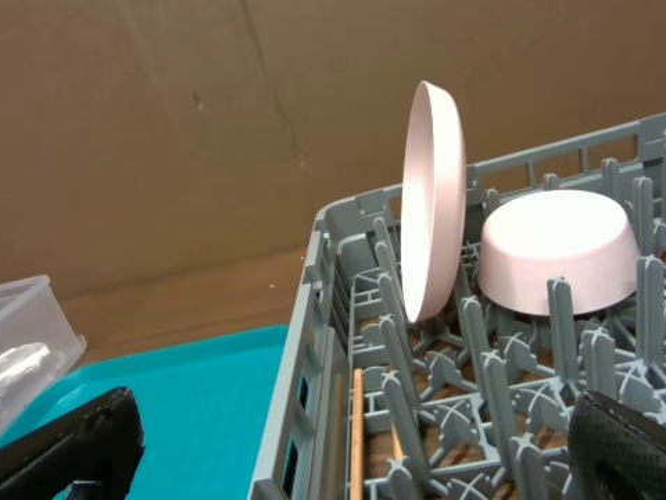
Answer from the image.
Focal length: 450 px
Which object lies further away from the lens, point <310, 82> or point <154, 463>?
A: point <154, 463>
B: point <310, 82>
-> B: point <310, 82>
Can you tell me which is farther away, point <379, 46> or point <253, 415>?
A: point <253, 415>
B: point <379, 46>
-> B: point <379, 46>
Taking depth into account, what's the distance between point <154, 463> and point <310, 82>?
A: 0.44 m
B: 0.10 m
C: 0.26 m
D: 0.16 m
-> A: 0.44 m
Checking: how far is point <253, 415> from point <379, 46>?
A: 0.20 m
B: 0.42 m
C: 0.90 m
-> B: 0.42 m
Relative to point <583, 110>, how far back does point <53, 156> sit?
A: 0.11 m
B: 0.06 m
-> A: 0.11 m
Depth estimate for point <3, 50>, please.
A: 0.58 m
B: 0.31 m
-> A: 0.58 m
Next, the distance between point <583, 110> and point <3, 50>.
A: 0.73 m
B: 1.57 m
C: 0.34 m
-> A: 0.73 m
